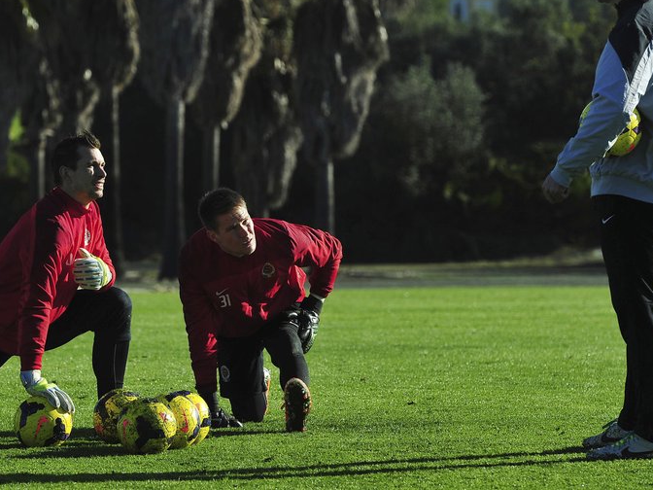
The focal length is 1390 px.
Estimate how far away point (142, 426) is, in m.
6.80
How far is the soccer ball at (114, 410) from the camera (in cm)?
710.2
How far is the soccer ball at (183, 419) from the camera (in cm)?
694.5
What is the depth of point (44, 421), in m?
6.98
